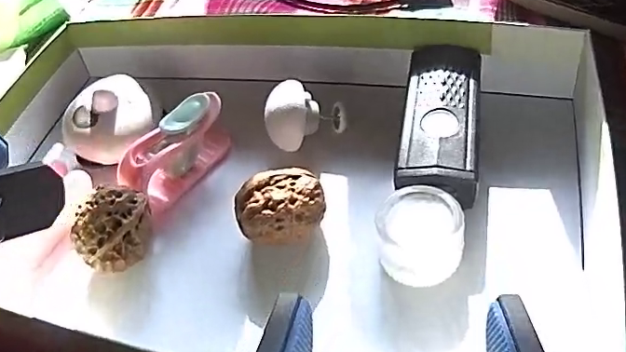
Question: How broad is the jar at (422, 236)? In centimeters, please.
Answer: Approximately 2.5 centimeters.

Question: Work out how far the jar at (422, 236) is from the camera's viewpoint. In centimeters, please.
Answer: Approximately 17.0 centimeters.

